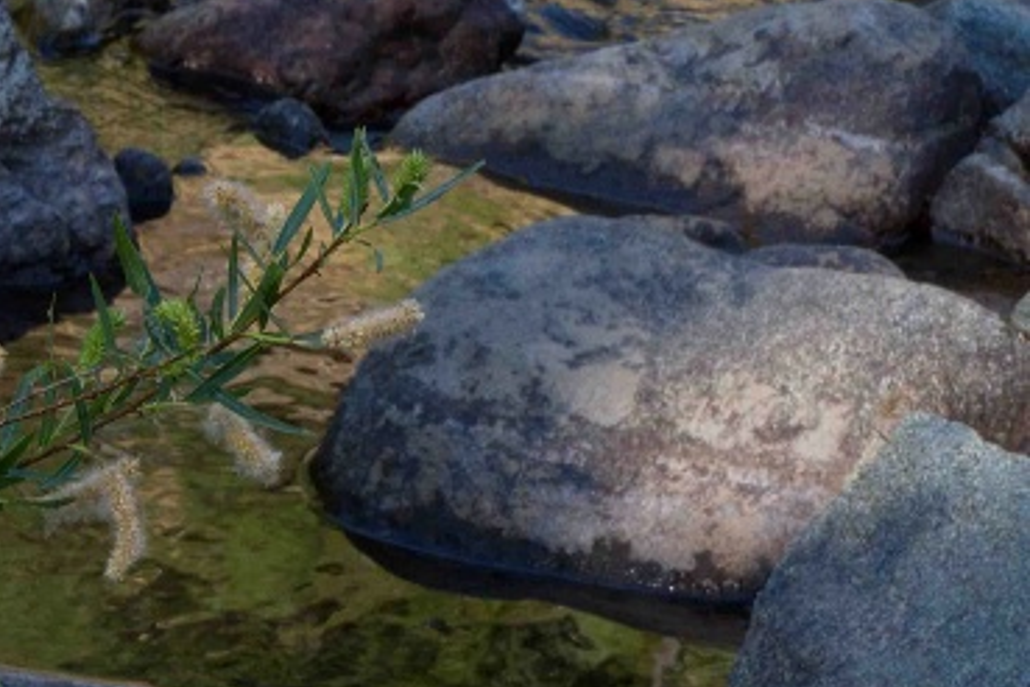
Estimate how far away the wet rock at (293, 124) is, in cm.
611.7
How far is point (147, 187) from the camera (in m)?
5.684
